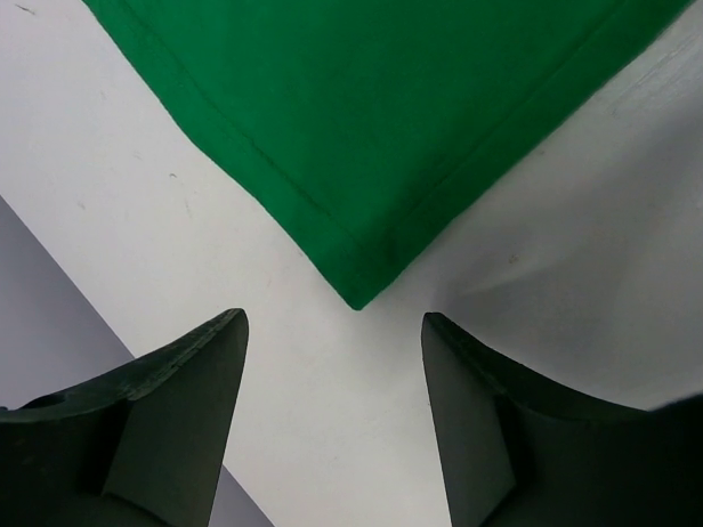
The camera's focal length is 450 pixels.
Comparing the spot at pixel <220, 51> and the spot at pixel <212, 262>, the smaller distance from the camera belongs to the spot at pixel <220, 51>.
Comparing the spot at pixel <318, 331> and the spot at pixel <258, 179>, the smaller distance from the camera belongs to the spot at pixel <258, 179>.
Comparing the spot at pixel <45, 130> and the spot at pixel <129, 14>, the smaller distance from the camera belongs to the spot at pixel <129, 14>.
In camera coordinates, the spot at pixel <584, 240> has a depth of 11.5 cm.
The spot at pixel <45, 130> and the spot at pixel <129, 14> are 13.6 cm apart.
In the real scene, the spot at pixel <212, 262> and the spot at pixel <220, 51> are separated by 10.1 cm, point to point.
